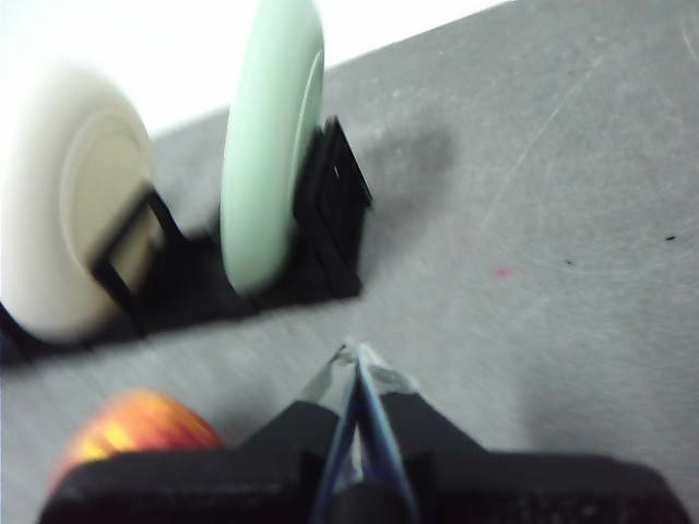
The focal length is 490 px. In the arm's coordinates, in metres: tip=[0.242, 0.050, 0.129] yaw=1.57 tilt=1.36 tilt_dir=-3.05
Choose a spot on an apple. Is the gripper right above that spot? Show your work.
Apple: at (132, 429)
Spot straight below the gripper: below the picture
Error right in the picture ≈ -0.129 m
Error up in the picture ≈ 0.047 m
Picture right, in the arm's axes = (cos(yaw), sin(yaw)) = (cos(1.57), sin(1.57)) = (0.001, 1.000)
Picture up, in the arm's axes = (-sin(yaw), cos(yaw)) = (-1.000, 0.001)
Move = error right × picture right + error up × picture up = -0.129 × (0.001, 1.000) + 0.047 × (-1.000, 0.001) = (-0.047, -0.129) m
Target = tip + move = (0.242, 0.050) + (-0.047, -0.129) = (0.195, -0.079) m
Length of the move = √((-0.047)² + (-0.129)²) = 0.137 m
Lined up (within 0.02 m)? 0.137 ≥ 0.02, so no
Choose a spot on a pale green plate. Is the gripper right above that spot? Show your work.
Pale green plate: at (268, 143)
Spot straight below the gripper: below the picture
Error right in the picture ≈ -0.038 m
Error up in the picture ≈ 0.135 m
Picture right, in the arm's axes = (cos(yaw), sin(yaw)) = (cos(1.57), sin(1.57)) = (0.001, 1.000)
Picture up, in the arm's axes = (-sin(yaw), cos(yaw)) = (-1.000, 0.001)
Move = error right × picture right + error up × picture up = -0.038 × (0.001, 1.000) + 0.135 × (-1.000, 0.001) = (-0.135, -0.038) m
Target = tip + move = (0.242, 0.050) + (-0.135, -0.038) = (0.107, 0.012) m
Length of the move = √((-0.135)² + (-0.038)²) = 0.140 m
Lined up (within 0.02 m)? 0.140 ≥ 0.02, so no
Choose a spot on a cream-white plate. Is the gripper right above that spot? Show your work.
Cream-white plate: at (66, 209)
Spot straight below the gripper: below the picture
Error right in the picture ≈ -0.191 m
Error up in the picture ≈ 0.181 m
Picture right, in the arm's axes = (cos(yaw), sin(yaw)) = (cos(1.57), sin(1.57)) = (0.001, 1.000)
Picture up, in the arm's axes = (-sin(yaw), cos(yaw)) = (-1.000, 0.001)
Move = error right × picture right + error up × picture up = -0.191 × (0.001, 1.000) + 0.181 × (-1.000, 0.001) = (-0.181, -0.191) m
Target = tip + move = (0.242, 0.050) + (-0.181, -0.191) = (0.061, -0.141) m
Length of the move = √((-0.181)² + (-0.191)²) = 0.263 m
Lined up (within 0.02 m)? 0.263 ≥ 0.02, so no
